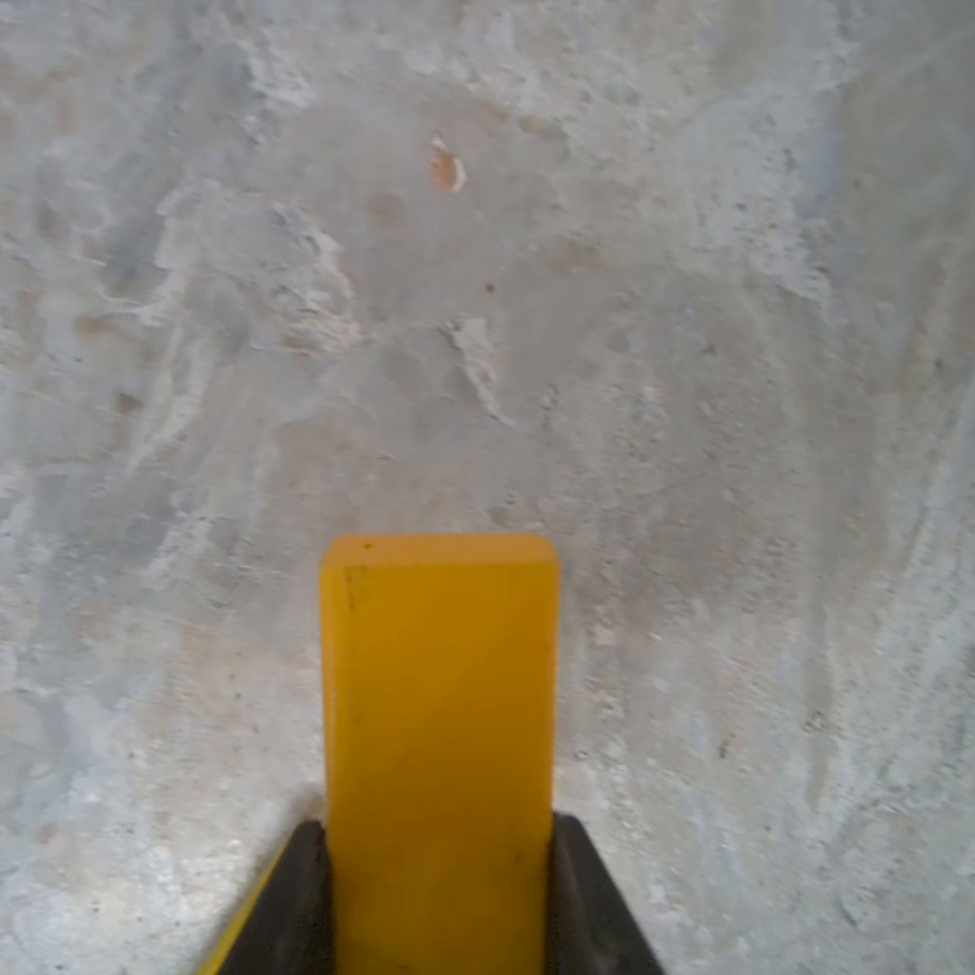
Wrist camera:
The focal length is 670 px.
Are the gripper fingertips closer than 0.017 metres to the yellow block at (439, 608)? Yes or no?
no

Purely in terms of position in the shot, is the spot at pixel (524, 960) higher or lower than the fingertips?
lower

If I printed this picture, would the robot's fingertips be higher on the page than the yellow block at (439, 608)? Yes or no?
no

